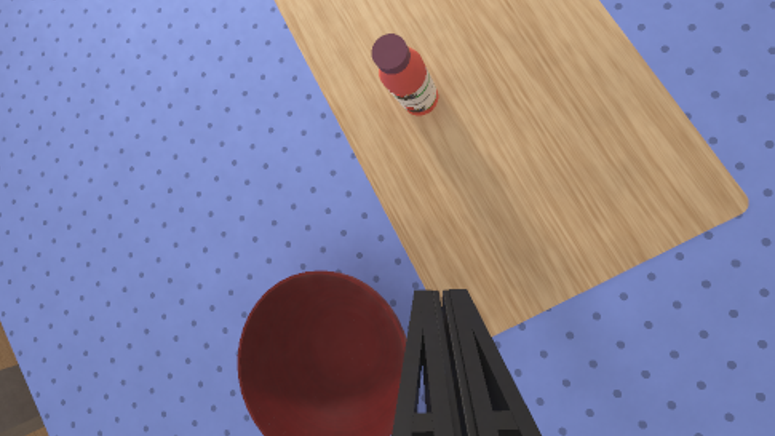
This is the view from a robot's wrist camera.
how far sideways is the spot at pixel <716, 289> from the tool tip 11.3 inches to the right, more or less.
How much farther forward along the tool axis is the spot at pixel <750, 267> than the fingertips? 8.6 inches.
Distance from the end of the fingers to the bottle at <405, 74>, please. Something like 10.9 inches.
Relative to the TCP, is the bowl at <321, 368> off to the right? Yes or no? no
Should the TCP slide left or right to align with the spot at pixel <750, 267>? Right.
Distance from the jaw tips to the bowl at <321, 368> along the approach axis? The bowl at <321, 368> is 9.5 inches ahead.
